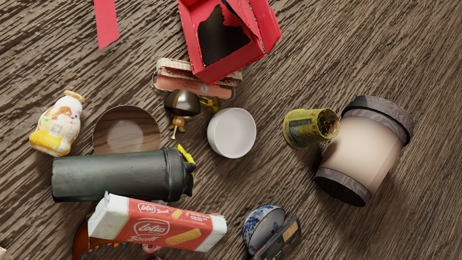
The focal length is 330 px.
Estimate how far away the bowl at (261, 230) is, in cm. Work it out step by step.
Endpoints: (282, 208), (245, 246)
Actual span: about 11.2 cm
Span in the image = sqrt((282 - 245)^2 + (246 - 208)^2) = 53 px
Distance = focal length * actual span / span in the image = 330 * 11.2 / 53 = 69.7 cm
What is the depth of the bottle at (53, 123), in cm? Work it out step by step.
Endpoints: (76, 93), (44, 153)
Actual span: about 11.3 cm
Span in the image = sqrt((76 - 44)^2 + (153 - 93)^2) = 68 px
Distance = focal length * actual span / span in the image = 330 * 11.3 / 68 = 54.8 cm
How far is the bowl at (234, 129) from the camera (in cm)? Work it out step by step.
Endpoints: (231, 107), (231, 158)
Actual span: about 10.6 cm
Span in the image = 158 - 107 = 51 px
Distance = focal length * actual span / span in the image = 330 * 10.6 / 51 = 68.6 cm
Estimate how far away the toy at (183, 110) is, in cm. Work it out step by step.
Endpoints: (175, 90), (174, 139)
Actual span: about 9.6 cm
Span in the image = sqrt((175 - 174)^2 + (139 - 90)^2) = 49 px
Distance = focal length * actual span / span in the image = 330 * 9.6 / 49 = 64.7 cm
